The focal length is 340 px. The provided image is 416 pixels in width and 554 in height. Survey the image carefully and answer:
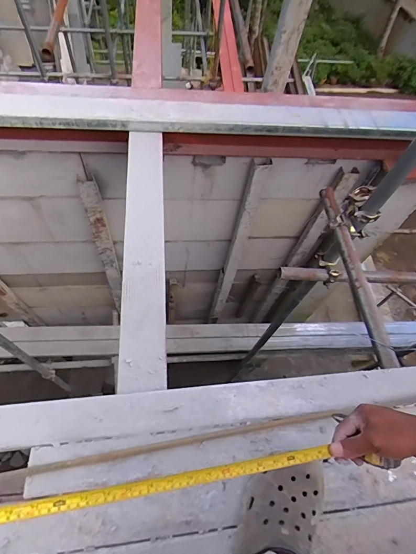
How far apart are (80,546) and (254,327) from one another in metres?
2.265

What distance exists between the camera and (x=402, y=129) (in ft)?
3.802

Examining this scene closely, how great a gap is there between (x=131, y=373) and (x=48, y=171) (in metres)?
1.082

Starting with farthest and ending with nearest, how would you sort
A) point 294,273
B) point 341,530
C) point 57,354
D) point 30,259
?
point 57,354 > point 30,259 > point 294,273 > point 341,530

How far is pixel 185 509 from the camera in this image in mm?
605

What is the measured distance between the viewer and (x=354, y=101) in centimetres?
135.9

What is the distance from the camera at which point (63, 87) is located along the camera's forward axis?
116.1 cm

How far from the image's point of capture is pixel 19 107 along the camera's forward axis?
1.049 meters

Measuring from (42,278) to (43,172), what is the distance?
1090 millimetres

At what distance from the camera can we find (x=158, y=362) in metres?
0.752

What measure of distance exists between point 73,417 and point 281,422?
0.399 meters

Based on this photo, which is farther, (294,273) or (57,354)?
(57,354)

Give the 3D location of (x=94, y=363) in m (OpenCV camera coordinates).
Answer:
(-0.896, 0.685, 2.711)

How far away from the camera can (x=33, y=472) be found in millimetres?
589

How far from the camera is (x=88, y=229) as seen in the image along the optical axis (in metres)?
1.814

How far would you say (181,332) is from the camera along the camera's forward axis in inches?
103.72

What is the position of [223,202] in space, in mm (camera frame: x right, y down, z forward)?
(77, -370, 1698)

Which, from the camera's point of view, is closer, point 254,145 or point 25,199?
point 254,145

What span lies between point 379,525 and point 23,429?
66.9 centimetres

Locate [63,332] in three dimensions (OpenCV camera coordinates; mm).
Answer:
(-1097, 424, 2607)

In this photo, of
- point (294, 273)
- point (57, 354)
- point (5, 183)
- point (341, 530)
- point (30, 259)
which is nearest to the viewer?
point (341, 530)

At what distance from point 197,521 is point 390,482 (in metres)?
0.371

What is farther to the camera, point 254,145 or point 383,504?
point 254,145
